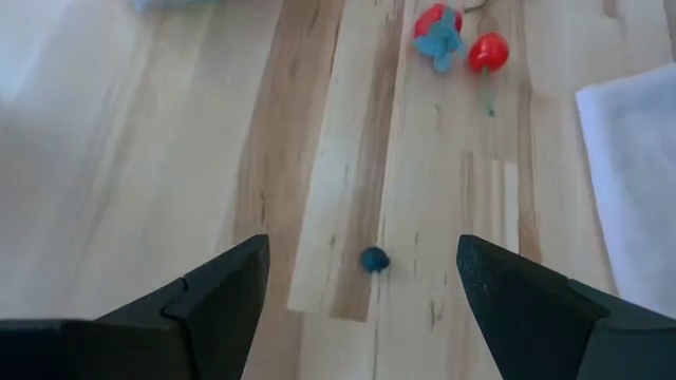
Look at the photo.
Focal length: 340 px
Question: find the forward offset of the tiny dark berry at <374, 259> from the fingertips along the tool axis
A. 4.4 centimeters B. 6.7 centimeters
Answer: B. 6.7 centimeters

